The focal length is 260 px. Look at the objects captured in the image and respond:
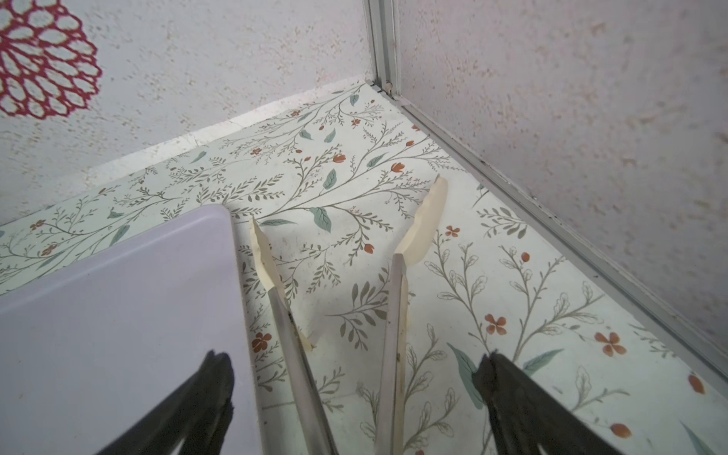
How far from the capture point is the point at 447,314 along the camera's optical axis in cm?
18.3

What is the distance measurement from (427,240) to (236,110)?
393 mm

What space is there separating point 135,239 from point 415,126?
336 millimetres

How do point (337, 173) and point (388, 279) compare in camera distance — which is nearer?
point (388, 279)

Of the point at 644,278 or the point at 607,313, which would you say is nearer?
the point at 607,313

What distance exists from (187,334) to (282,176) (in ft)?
0.58

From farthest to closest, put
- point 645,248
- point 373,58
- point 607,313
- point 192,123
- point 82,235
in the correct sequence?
point 373,58
point 192,123
point 82,235
point 645,248
point 607,313

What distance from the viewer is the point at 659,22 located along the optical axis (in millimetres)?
155

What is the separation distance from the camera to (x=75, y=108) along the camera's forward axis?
349 millimetres

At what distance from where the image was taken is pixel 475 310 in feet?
0.60

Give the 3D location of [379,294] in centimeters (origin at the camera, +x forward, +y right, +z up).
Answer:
(20.1, 1.2, -4.8)

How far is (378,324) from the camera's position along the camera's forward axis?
187 millimetres

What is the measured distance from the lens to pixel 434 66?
0.36 m

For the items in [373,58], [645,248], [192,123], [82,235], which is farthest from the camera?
[373,58]

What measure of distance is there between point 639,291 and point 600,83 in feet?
0.52

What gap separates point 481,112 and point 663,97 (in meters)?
0.16

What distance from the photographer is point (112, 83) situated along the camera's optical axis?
1.140 feet

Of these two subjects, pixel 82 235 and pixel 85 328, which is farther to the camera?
pixel 82 235

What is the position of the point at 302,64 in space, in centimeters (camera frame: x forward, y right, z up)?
(42.5, -10.3, 25.4)

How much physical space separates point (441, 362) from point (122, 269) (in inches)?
12.10

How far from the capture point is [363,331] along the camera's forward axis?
18.7cm

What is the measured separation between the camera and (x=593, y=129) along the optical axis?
0.21m

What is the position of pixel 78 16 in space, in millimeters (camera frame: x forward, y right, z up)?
(300, -339, 236)
